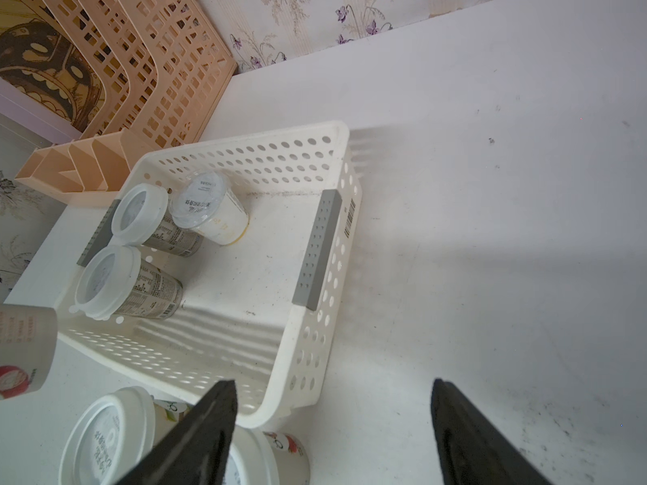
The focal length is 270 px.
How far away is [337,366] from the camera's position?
0.23 metres

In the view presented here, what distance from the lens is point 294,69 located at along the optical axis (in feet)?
1.52

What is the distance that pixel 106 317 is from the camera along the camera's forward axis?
27.5 centimetres

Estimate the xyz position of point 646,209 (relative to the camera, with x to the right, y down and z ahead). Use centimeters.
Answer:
(22.3, -2.1, 18.4)

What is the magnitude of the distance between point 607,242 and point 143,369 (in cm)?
34.4

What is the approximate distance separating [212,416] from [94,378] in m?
0.38

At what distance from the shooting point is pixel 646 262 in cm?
17.2

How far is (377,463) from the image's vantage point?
0.613 feet

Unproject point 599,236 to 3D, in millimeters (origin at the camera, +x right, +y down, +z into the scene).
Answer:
(195, -4, 189)

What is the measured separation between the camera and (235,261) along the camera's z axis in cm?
32.2

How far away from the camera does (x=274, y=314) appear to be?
0.882ft

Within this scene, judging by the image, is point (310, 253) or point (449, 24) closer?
point (310, 253)

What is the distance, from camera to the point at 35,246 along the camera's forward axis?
59.4 centimetres

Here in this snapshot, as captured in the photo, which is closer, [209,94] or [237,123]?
[237,123]

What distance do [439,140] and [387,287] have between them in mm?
155

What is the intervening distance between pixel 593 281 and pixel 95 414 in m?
0.37

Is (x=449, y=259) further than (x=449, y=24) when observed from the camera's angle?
No

